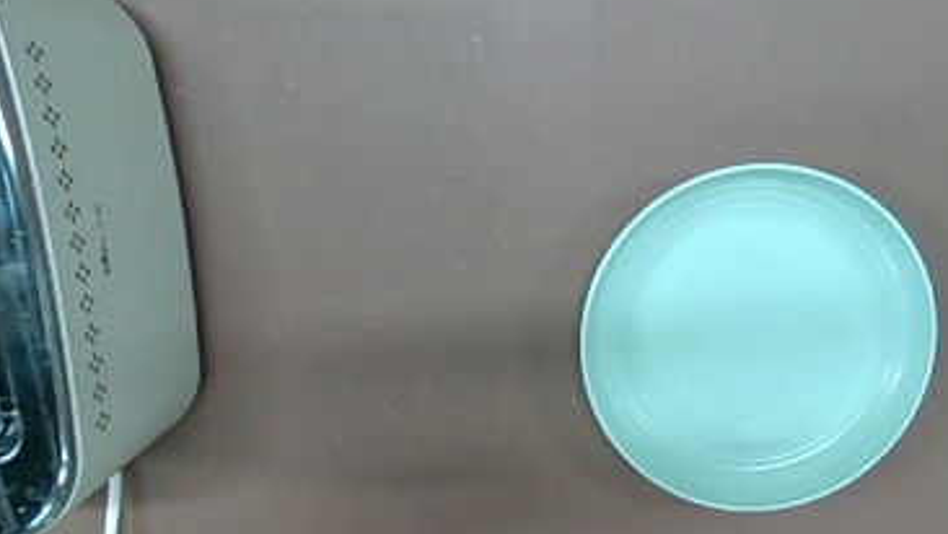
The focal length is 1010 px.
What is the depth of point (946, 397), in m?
0.590
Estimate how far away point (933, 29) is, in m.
0.546
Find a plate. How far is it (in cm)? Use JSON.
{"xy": [762, 307], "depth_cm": 57.3}
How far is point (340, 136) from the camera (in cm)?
56.0
